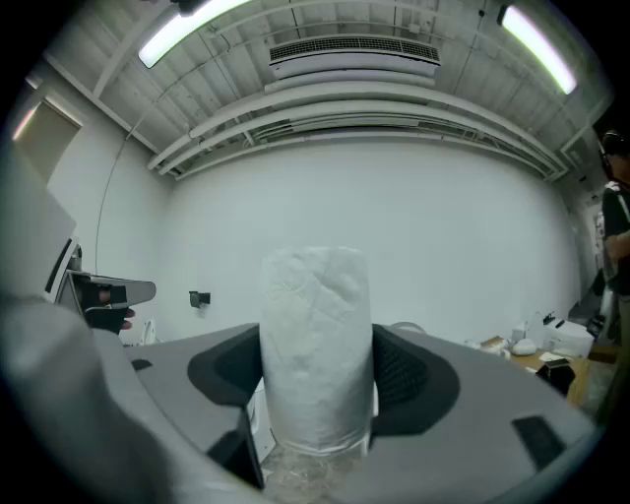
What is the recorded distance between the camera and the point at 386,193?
1.036 meters

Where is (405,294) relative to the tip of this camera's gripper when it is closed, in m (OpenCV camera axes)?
(0.586, 0.234, 0.763)

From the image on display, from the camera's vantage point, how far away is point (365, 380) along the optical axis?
6.4cm

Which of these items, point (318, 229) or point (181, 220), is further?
point (181, 220)

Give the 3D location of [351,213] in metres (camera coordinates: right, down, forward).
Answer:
(0.257, -0.277, 1.048)

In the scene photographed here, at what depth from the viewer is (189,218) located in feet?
4.417

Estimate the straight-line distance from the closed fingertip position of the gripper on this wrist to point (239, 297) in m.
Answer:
1.166

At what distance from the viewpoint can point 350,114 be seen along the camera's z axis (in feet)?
3.382

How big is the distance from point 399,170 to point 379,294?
1007 mm

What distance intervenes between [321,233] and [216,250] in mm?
954

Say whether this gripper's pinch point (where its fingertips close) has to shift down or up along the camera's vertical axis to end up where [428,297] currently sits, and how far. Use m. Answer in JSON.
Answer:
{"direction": "down", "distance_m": 0.261}

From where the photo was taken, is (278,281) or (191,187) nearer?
(278,281)

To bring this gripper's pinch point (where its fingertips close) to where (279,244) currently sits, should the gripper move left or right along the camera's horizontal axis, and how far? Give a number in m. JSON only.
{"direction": "left", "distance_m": 0.274}

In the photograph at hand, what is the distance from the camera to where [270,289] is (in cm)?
7.8

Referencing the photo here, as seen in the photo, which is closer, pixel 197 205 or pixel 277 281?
pixel 277 281

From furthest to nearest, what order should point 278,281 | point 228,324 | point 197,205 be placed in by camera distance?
point 197,205
point 228,324
point 278,281

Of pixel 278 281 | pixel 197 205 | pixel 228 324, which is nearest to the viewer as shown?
pixel 278 281

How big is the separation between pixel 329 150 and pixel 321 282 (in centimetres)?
148.1

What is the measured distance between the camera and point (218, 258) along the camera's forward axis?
116.6 centimetres

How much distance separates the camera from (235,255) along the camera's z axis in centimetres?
114.0

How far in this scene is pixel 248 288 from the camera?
3.486 ft

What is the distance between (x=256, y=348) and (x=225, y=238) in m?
1.368

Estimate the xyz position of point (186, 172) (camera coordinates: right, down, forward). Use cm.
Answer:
(-173.6, -104.7, 146.8)

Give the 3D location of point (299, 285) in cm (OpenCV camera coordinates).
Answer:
(-0.9, 1.8, 7.5)

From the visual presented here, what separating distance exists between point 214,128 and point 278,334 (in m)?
1.935

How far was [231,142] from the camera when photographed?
151.1 cm

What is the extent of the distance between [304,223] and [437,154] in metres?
1.449
